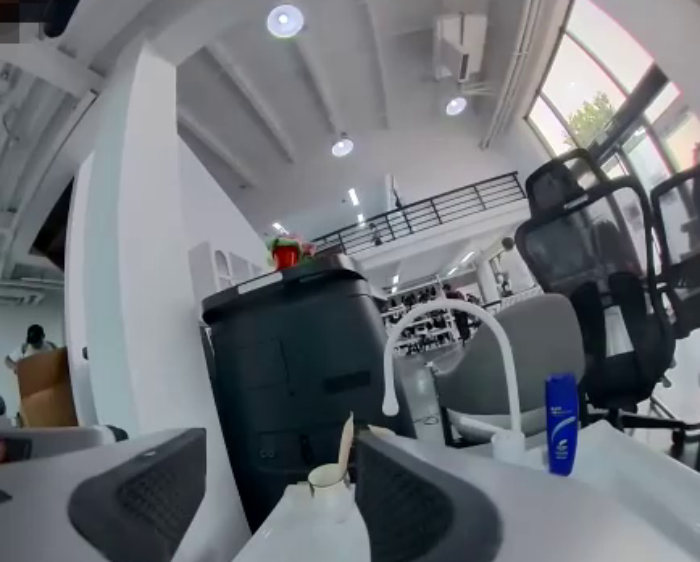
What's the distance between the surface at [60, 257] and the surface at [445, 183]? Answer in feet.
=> 25.0 ft.
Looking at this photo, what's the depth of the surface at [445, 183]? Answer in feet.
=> 20.5 ft.
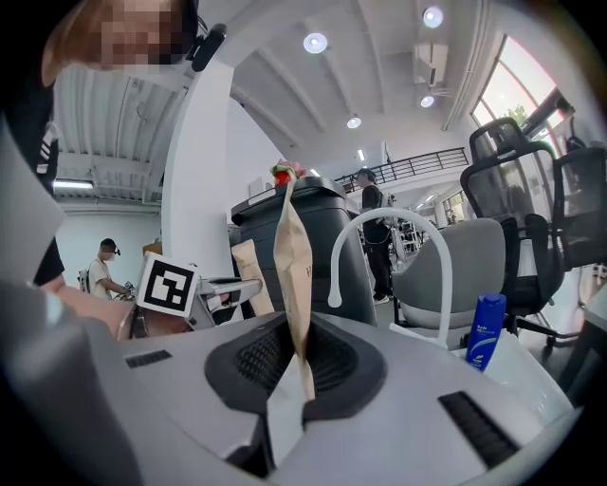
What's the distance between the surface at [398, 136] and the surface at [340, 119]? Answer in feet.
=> 7.6 ft.
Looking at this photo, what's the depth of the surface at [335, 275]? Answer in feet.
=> 0.9 ft.
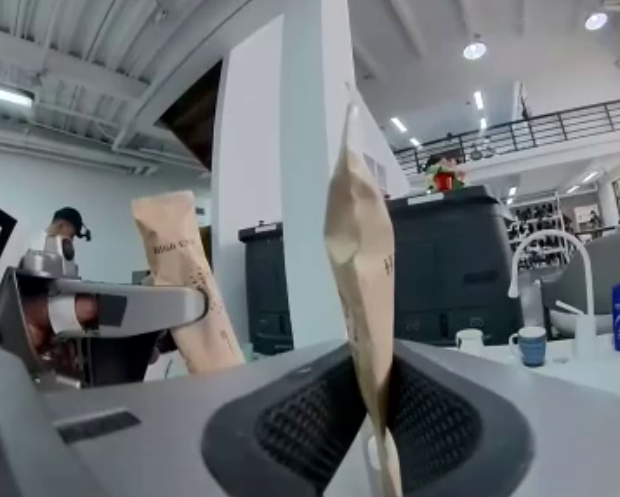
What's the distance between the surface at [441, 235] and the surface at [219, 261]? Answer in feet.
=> 4.0 ft.
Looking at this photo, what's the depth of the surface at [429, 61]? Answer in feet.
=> 15.6 ft.
